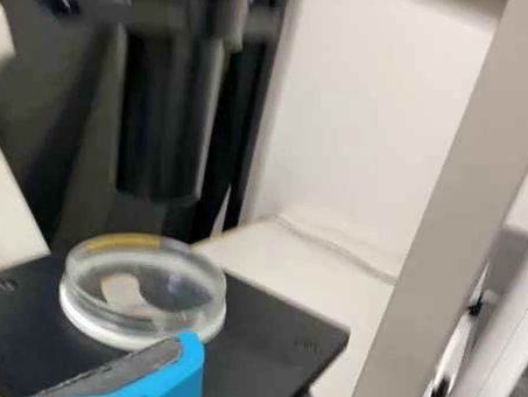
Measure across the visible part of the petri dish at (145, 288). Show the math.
Real size ≈ 9.3 cm
Edge pixels: (58, 292), (225, 292)
Apparent size = 225 - 58 = 167 px
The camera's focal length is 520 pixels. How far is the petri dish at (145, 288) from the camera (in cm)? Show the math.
Distance from the camera = focal length · real size / apparent size = 520 · 9.3 / 167 = 29.0 cm
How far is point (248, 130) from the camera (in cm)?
92.1
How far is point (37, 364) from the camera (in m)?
0.247
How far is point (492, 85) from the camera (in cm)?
14.8
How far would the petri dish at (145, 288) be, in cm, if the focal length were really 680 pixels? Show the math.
Distance from the camera = focal length · real size / apparent size = 680 · 9.3 / 167 = 37.9 cm
